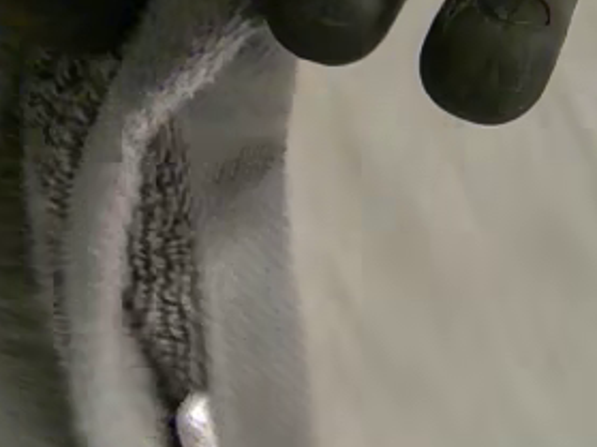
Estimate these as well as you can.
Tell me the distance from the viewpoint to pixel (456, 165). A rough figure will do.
59 cm
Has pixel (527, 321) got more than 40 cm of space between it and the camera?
Yes
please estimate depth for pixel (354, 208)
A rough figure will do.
61 cm
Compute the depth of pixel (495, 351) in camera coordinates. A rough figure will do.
61 cm
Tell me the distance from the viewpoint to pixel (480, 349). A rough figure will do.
61 cm
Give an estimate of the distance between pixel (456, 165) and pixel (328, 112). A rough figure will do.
10 cm
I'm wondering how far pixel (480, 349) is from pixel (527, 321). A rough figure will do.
4 cm
